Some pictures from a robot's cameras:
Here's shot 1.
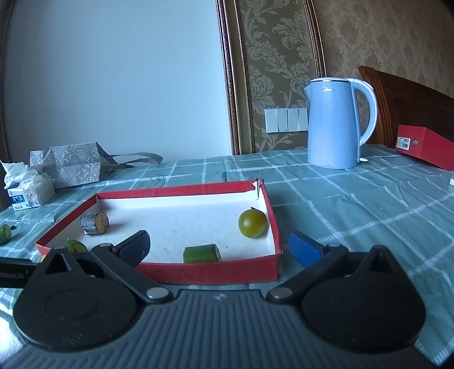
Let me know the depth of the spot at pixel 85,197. 45.5 centimetres
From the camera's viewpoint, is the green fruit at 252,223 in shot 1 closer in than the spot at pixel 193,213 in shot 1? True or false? true
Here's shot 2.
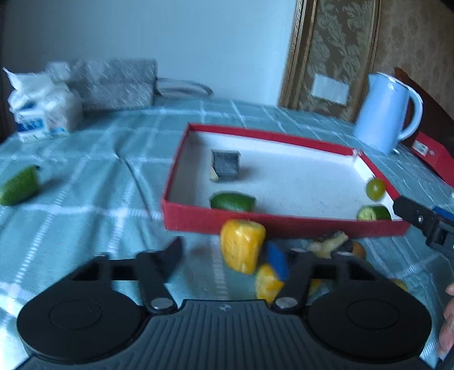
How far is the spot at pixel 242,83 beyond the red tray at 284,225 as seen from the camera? 51.1 centimetres
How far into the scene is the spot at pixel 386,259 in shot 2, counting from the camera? 18.4 centimetres
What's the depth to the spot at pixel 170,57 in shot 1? 69.0 centimetres
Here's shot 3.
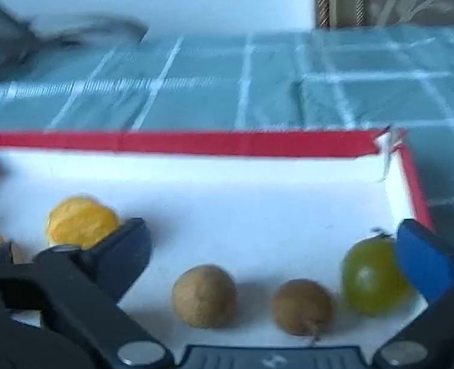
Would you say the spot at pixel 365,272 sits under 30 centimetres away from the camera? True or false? true
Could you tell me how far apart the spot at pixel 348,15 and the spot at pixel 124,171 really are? 47.6 centimetres
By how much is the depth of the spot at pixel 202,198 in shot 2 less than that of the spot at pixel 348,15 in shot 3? 39.9 centimetres
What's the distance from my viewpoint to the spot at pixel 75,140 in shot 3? 30.7 centimetres
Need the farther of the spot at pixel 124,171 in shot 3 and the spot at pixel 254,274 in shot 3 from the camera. the spot at pixel 124,171 in shot 3
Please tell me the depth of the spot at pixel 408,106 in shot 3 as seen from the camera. 36.7 centimetres
